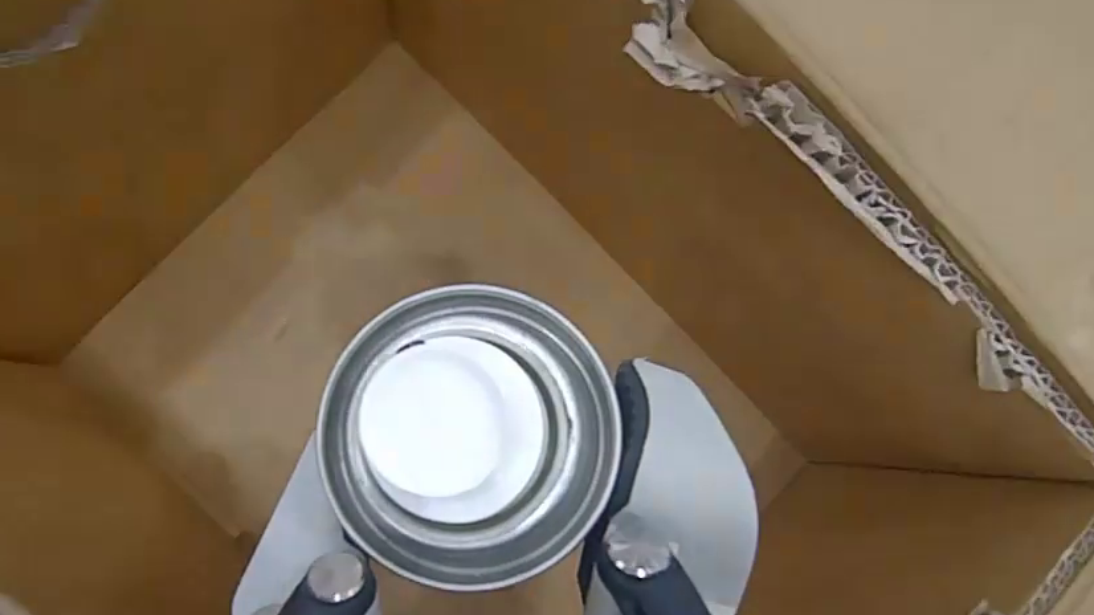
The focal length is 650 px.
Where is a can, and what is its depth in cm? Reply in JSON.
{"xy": [469, 416], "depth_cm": 8.2}
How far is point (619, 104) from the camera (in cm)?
21.5
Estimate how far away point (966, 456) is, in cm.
21.6
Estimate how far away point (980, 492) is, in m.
0.213
